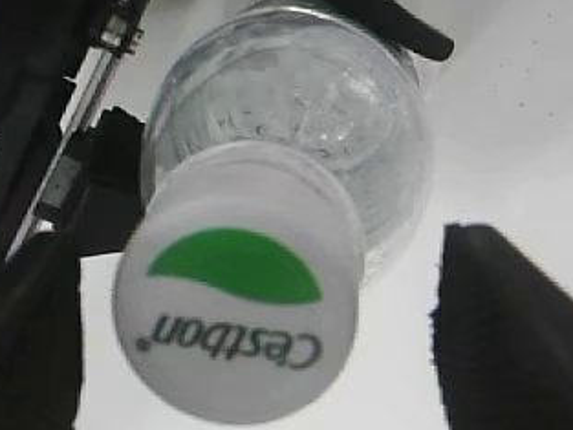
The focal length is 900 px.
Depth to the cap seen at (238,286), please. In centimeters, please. Approximately 11.0 centimeters.
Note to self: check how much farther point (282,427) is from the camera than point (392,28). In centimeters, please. Approximately 11.9 centimeters.
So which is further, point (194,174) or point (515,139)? Point (515,139).
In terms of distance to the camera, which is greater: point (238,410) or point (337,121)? Point (337,121).
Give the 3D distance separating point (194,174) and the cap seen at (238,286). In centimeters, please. Approximately 1.7 centimeters.
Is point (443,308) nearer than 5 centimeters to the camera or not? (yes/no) No.
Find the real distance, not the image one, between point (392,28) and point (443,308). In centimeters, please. Approximately 10.5 centimeters.
